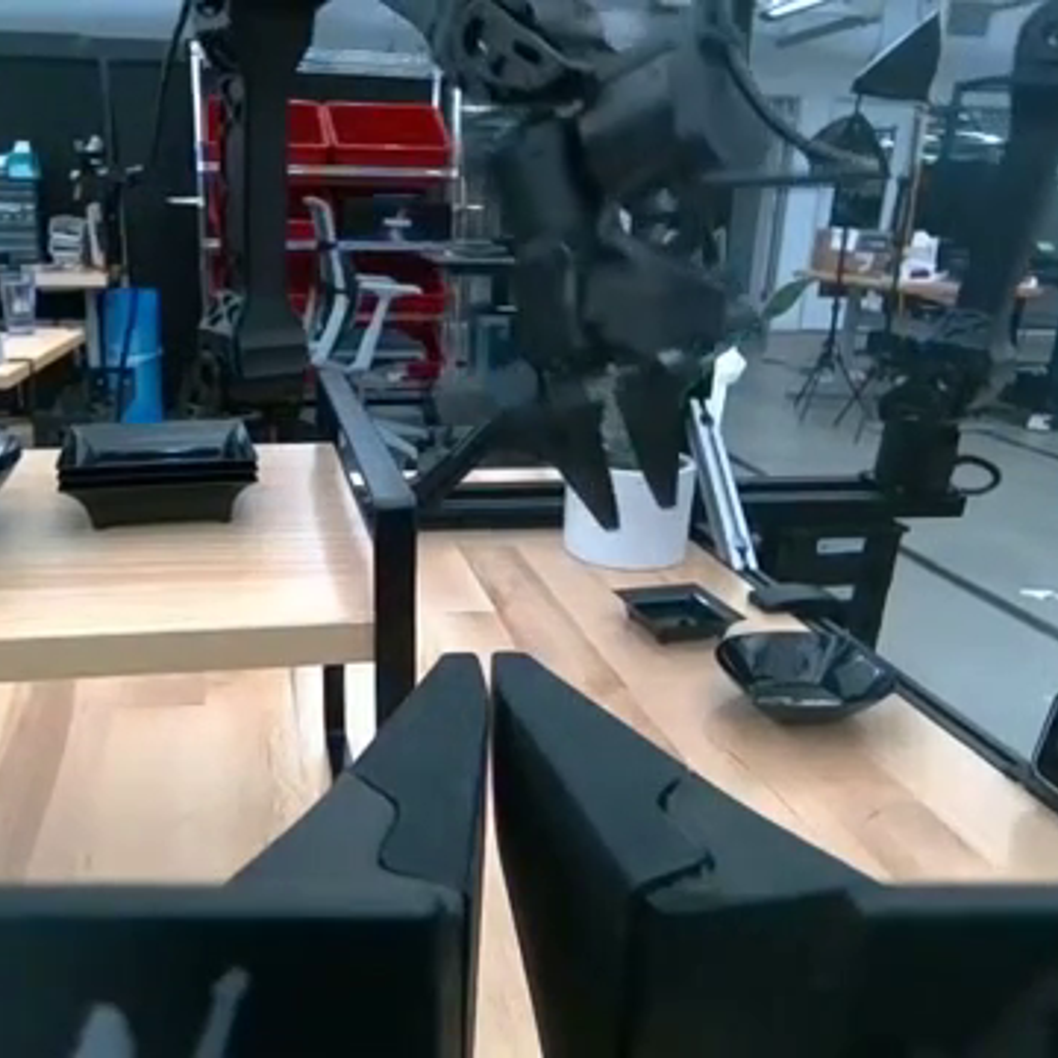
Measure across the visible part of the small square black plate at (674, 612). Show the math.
True span ≈ 7.2 cm
Edges: (627, 614), (739, 614)
Apparent span = 739 − 627 = 112 px
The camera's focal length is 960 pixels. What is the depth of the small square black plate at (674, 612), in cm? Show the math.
Distance from the camera = focal length × true span ÷ apparent span = 960 × 7.2 ÷ 112 = 61.7 cm
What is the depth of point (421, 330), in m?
3.530
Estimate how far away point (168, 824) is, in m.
0.416
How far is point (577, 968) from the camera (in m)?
0.074
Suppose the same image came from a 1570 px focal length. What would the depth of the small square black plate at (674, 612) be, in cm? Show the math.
Distance from the camera = focal length × true span ÷ apparent span = 1570 × 7.2 ÷ 112 = 100.9 cm
